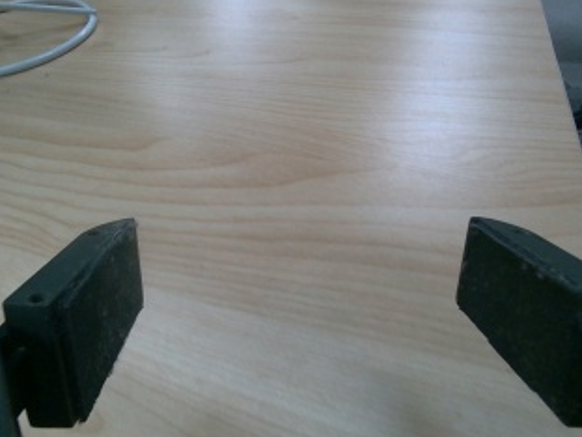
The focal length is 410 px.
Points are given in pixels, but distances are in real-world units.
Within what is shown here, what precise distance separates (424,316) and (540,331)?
67mm

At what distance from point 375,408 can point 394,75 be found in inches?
7.48

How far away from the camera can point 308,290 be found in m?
0.149

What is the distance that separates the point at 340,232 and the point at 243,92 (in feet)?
0.387

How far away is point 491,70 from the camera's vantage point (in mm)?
244

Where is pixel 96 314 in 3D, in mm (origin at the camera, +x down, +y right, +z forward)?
(18, -36, 73)

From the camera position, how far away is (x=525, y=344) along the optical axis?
7.9 cm

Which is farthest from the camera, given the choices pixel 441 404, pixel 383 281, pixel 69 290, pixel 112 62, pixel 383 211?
pixel 112 62

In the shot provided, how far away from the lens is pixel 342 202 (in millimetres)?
178

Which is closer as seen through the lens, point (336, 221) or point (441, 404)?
point (441, 404)

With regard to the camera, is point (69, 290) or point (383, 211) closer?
point (69, 290)

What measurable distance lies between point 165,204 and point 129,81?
0.389 feet

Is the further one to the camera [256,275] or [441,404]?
[256,275]

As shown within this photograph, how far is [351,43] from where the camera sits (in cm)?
27.3

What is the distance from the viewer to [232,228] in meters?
0.169

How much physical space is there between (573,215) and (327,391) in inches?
4.85

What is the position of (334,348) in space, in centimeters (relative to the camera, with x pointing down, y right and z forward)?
(4.3, 1.4, 13.4)

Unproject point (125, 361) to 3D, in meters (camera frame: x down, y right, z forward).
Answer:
(0.048, -0.055, 0.132)

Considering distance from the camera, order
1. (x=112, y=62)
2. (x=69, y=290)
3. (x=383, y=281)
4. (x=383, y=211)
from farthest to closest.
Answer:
(x=112, y=62) > (x=383, y=211) > (x=383, y=281) > (x=69, y=290)

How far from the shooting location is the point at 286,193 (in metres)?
0.182

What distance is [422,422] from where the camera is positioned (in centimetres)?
11.8

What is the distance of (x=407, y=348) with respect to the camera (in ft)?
0.439
